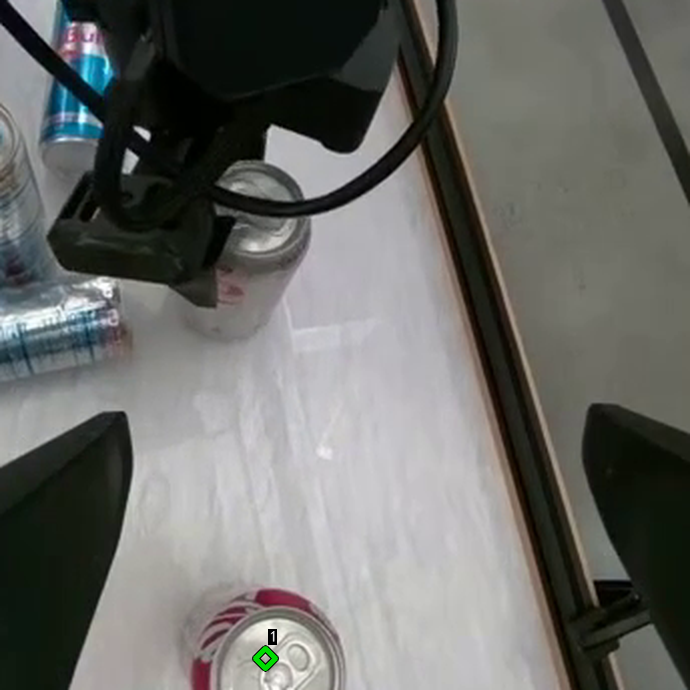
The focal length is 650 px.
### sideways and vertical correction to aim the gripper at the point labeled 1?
Go 23 millimeters to the left and 156 millimeters down.

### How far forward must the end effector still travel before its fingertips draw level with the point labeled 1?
Close to 102 millimeters.

